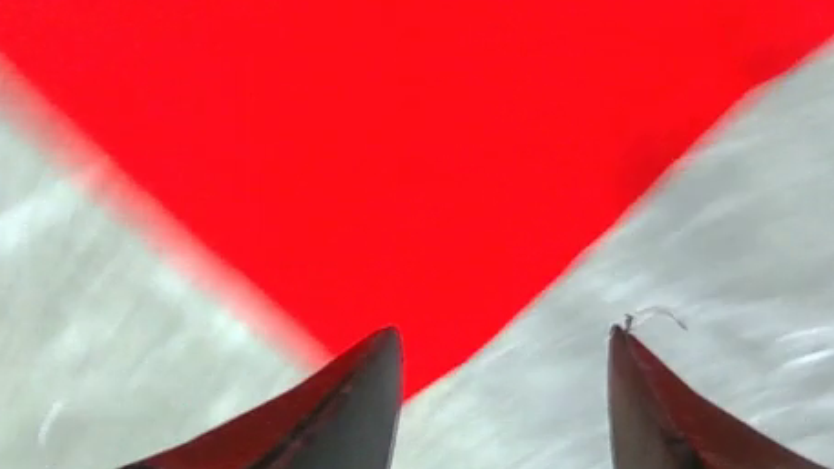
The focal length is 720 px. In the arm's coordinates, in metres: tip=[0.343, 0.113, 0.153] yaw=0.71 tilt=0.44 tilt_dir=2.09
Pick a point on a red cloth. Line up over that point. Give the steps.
Red cloth: pixel (440, 24)
Spot straight below the gripper: (485, 149)
Gap right in the image ≈ -0.015 m
Gap up in the image ≈ 0.047 m
Image right, in the arm's axes = (cos(yaw), sin(yaw)) = (cos(0.71), sin(0.71)) = (0.758, 0.652)
Image up, in the arm's axes = (-sin(yaw), cos(yaw)) = (-0.652, 0.758)
Move = gap right × image right + gap up × image up = -0.015 × (0.758, 0.652) + 0.047 × (-0.652, 0.758) = (-0.042, 0.026) m
Goal = tip + move = (0.343, 0.113) + (-0.042, 0.026) = (0.301, 0.139) m
Distance to move = √((-0.042)² + 0.026²) = 0.049 m
Lined up before moving (within 0.02 m)? 0.049 ≥ 0.02, so no
